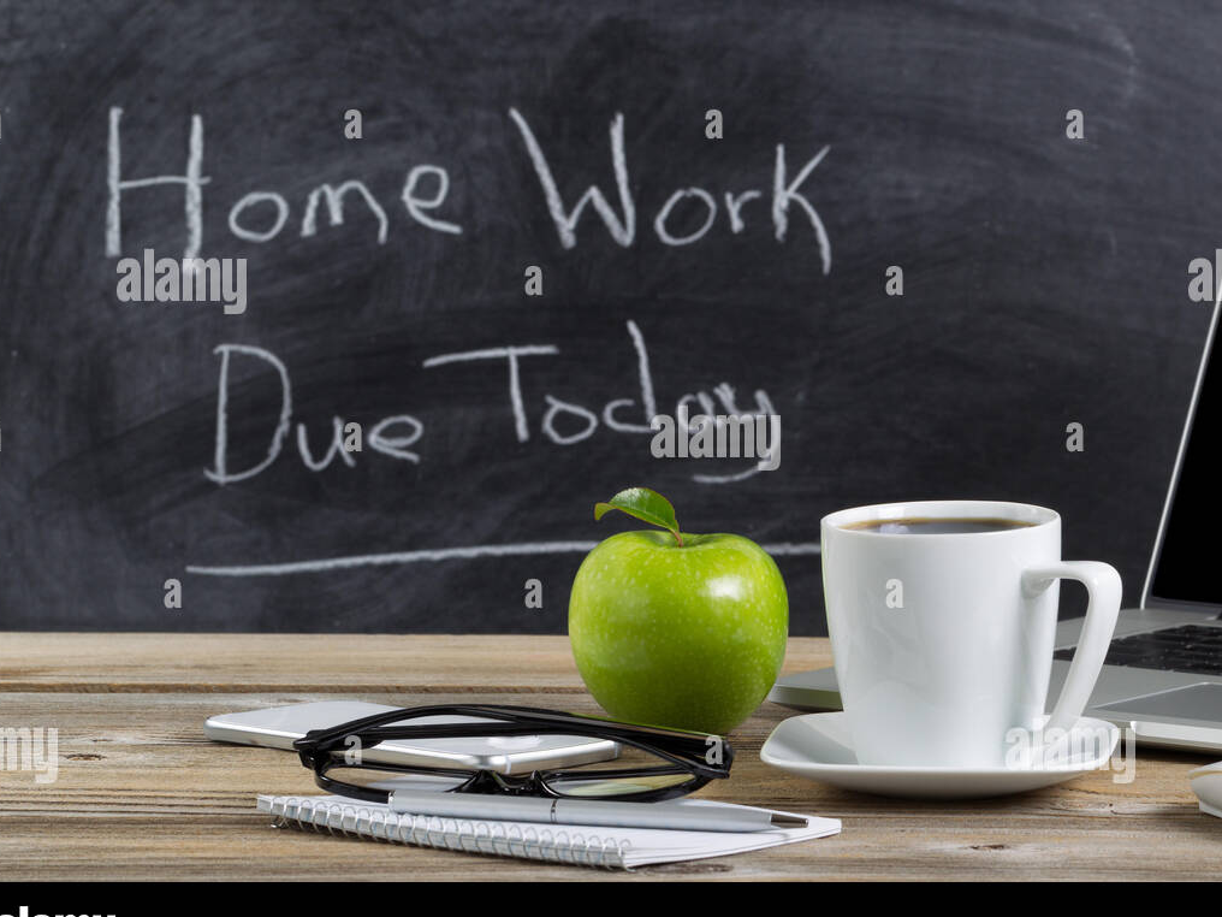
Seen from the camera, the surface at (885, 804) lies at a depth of 29.7 in.
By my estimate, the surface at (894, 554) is 29.3 in from the camera.
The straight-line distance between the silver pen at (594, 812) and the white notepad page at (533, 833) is 1.0 in.
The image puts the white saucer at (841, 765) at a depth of 29.5 in.
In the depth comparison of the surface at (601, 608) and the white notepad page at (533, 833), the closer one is the white notepad page at (533, 833).
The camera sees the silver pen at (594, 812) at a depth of 27.8 in.
